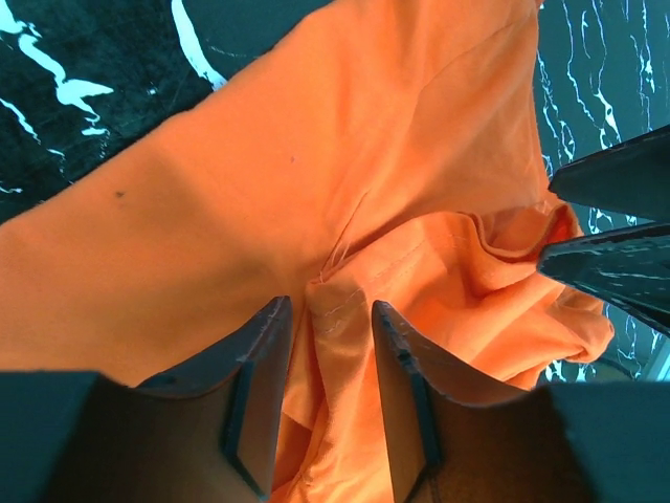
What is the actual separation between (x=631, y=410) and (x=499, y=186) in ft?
0.602

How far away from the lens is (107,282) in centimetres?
11.6

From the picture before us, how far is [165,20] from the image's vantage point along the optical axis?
12.2cm

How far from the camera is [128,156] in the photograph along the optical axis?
0.374 feet

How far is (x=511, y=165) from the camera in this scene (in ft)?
0.673

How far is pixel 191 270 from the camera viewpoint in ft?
0.423

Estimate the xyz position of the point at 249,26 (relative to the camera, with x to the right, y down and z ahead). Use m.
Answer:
(-0.029, -0.077, 0.136)

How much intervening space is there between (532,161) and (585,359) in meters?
0.116

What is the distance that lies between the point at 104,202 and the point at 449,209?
0.136 m

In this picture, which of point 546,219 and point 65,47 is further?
point 546,219

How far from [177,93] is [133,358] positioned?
8.3 cm

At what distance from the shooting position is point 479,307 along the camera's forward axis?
0.182 meters

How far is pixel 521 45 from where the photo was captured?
0.619 feet

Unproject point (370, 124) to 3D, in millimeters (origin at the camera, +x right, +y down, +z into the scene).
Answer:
(13, -50, 154)

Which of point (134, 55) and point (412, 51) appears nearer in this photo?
point (134, 55)

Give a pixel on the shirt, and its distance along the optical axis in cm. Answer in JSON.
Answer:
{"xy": [262, 189], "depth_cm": 13.7}

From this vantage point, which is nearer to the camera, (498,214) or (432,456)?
(432,456)

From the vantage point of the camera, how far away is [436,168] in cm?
17.6
